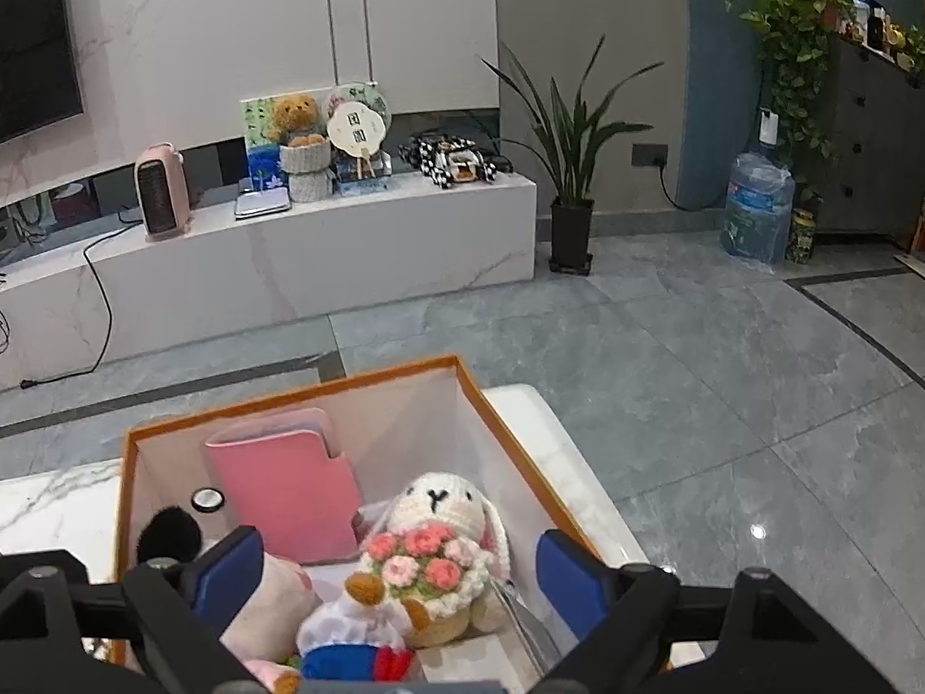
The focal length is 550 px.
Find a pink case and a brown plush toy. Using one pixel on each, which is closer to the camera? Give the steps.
Pink case: pixel (280, 484), depth ≈ 32.2 cm
Brown plush toy: pixel (292, 112), depth ≈ 128.7 cm
Compare the depths: 32.2 < 128.7
Closer: pink case
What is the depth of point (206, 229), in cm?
129.4
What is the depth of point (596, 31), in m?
1.40
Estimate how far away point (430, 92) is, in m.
1.43
